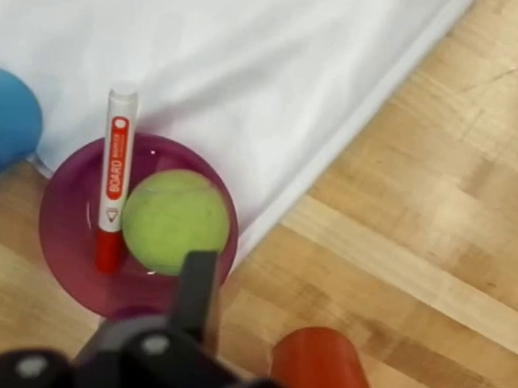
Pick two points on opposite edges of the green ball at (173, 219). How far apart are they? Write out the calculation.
True span ≈ 6.3 cm
Endpoints: (126, 243), (223, 196)
Span in the image = √((223 − 126)² + (243 − 196)²) = 108 px
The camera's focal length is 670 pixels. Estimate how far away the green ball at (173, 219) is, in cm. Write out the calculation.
Distance = focal length × true span / span in the image = 670 × 6.3 / 108 = 39.1 cm
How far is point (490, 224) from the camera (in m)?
0.45
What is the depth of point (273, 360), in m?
0.46
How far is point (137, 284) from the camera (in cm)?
44.0
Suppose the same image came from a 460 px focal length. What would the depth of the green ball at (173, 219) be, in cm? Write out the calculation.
Distance = focal length × true span / span in the image = 460 × 6.3 / 108 = 26.8 cm
